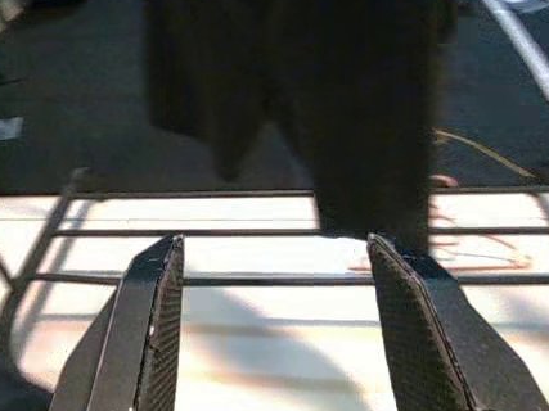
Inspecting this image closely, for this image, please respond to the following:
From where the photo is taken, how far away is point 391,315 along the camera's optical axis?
0.337 feet

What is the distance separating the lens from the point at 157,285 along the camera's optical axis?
8.8cm

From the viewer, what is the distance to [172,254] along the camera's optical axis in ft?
0.330

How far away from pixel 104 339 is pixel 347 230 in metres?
0.535

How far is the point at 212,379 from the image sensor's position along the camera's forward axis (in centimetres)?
87.5

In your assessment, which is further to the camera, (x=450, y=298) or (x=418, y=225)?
(x=418, y=225)

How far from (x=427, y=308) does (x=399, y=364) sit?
16 millimetres

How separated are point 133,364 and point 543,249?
109.1cm

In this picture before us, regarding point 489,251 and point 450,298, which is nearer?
point 450,298

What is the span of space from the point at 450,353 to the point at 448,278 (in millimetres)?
17

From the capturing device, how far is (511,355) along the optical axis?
8.0cm

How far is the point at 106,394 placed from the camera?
7.0cm

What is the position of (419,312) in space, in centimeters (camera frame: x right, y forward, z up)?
(2.3, 8.8, -1.7)

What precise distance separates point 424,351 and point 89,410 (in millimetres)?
51

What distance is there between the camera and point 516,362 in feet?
0.258

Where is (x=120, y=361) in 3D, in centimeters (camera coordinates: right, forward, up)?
(-2.2, 7.5, -2.2)

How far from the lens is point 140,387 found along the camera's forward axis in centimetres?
7.2

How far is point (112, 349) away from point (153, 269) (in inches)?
0.74

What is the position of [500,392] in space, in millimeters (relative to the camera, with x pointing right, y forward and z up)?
(30, 73, -25)

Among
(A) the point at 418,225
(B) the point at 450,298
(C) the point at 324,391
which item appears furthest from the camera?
(C) the point at 324,391

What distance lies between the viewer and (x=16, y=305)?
33.69 inches

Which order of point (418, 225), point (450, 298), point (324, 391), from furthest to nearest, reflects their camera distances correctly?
point (324, 391)
point (418, 225)
point (450, 298)

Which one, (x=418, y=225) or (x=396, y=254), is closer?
(x=396, y=254)
